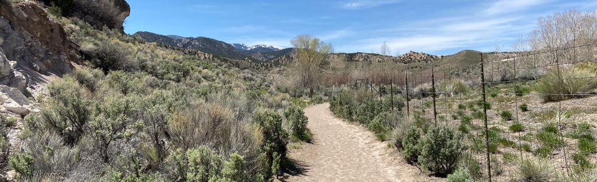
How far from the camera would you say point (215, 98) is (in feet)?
30.4

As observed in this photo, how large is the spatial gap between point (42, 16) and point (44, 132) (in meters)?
8.91

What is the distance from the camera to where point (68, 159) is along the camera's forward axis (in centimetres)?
356

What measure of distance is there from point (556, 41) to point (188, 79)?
32.5m

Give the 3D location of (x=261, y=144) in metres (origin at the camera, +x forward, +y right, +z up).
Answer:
(6.16, -0.78, -1.12)

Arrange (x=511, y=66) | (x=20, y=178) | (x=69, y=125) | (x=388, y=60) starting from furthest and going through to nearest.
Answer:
(x=388, y=60) → (x=511, y=66) → (x=69, y=125) → (x=20, y=178)

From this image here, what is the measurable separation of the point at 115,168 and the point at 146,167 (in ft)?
1.44

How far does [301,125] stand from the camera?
11008 millimetres

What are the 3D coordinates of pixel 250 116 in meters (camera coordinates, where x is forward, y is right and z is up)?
(8.22, -1.33, -0.71)

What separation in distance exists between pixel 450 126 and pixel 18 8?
14088 millimetres

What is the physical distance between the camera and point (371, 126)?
11.4 metres

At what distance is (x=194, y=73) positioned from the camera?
19734mm

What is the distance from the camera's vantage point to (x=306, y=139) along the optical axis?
1067 centimetres

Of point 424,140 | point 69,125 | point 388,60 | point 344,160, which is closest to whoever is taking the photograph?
point 69,125

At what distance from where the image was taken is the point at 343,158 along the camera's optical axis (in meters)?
8.43

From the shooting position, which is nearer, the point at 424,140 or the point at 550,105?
the point at 424,140

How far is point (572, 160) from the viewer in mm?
5293

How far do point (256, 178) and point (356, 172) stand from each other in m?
3.80

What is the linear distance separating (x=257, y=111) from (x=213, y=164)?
16.7 feet

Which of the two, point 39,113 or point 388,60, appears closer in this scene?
point 39,113

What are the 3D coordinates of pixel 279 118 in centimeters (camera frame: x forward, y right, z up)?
(786, -51, -73)

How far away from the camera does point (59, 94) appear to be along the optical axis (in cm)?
643

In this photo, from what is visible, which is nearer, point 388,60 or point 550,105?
point 550,105
